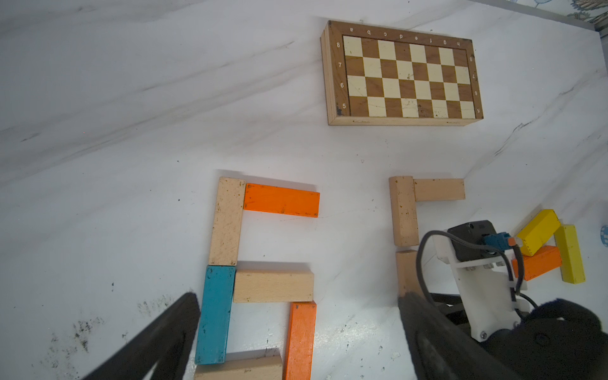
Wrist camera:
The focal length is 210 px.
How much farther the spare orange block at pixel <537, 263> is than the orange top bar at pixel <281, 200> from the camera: 0.087 m.
